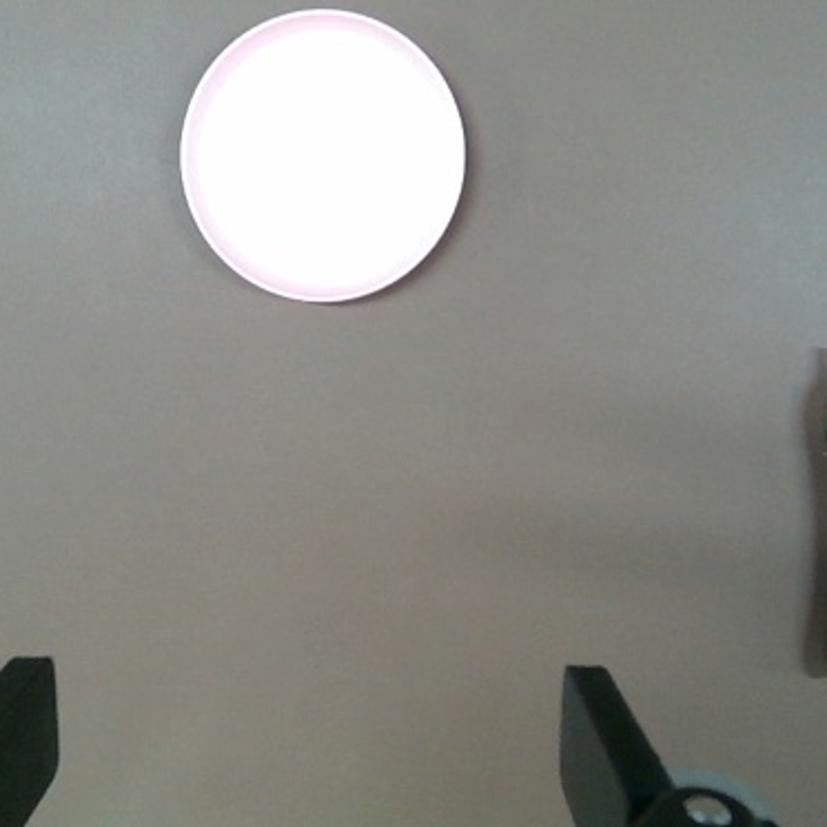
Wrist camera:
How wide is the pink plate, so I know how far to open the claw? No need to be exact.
20 cm
